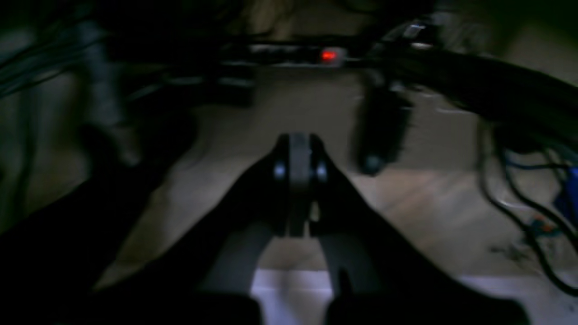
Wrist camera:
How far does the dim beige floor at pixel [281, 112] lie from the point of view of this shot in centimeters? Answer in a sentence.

In camera coordinates, the dim beige floor at pixel [281, 112] has a depth of 82.2cm.

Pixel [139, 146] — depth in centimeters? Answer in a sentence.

The range from the camera to pixel [139, 146] is 86.5cm.

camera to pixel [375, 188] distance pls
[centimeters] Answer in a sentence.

Pixel [375, 188] has a depth from the camera of 97.8cm.

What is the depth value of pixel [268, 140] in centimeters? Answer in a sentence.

The distance between the lens and pixel [268, 140] is 87.4cm.

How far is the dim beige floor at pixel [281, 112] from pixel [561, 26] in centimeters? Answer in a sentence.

The real-world distance between the dim beige floor at pixel [281, 112] and pixel [561, 26] is approximately 85.0cm.

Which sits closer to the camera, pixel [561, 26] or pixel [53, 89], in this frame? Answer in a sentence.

Of pixel [561, 26] and pixel [53, 89], nearest the camera position is pixel [561, 26].

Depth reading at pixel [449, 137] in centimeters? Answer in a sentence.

From the lens, pixel [449, 137] is about 87.9cm away.

